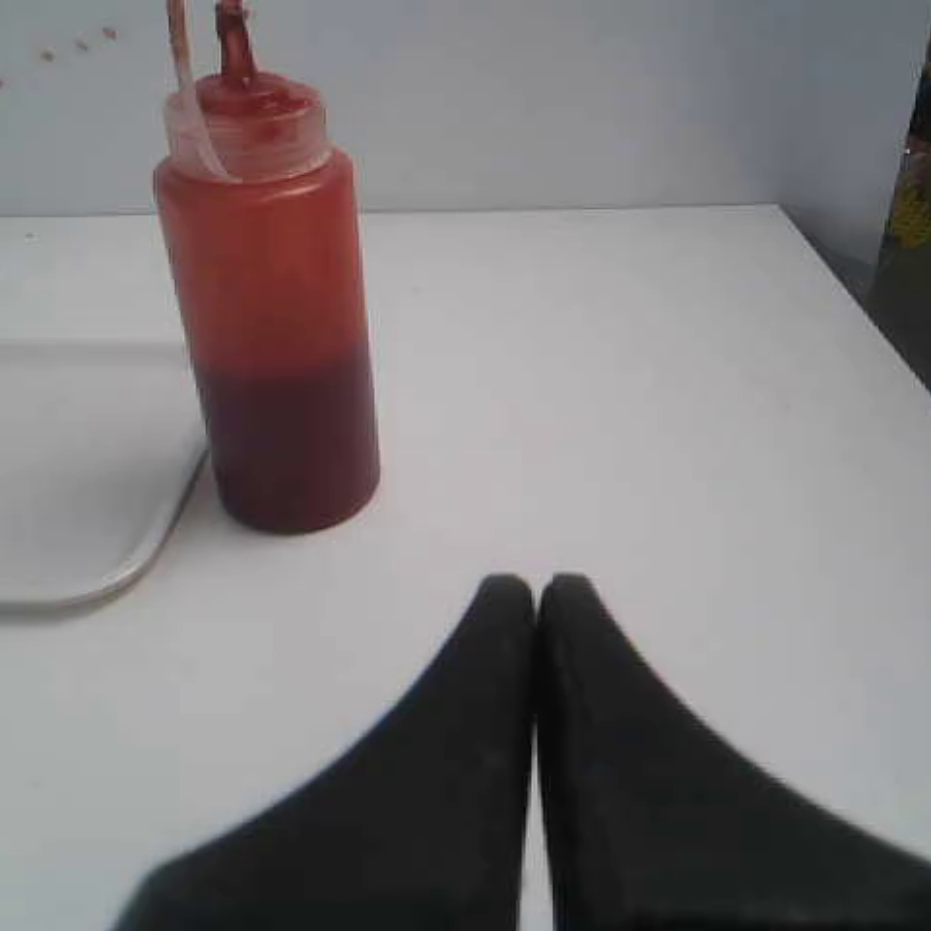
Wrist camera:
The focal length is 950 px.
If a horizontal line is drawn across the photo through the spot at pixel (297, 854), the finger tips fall above it.
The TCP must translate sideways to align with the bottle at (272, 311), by 3.4 inches left.
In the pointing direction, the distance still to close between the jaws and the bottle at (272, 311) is 9.1 inches.
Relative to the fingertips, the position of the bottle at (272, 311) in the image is higher.
